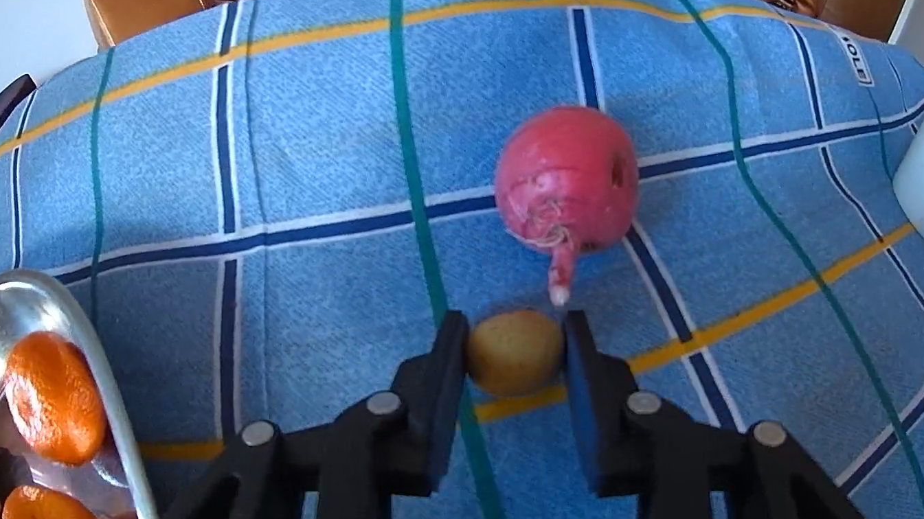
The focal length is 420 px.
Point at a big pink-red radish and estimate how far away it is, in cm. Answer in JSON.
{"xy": [565, 172], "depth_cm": 12.7}
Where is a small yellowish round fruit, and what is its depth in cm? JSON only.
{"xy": [516, 351], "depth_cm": 10.4}
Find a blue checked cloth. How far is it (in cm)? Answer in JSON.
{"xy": [229, 193], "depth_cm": 14.1}
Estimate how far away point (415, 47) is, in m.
0.154
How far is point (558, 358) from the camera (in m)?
0.108
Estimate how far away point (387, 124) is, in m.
0.155
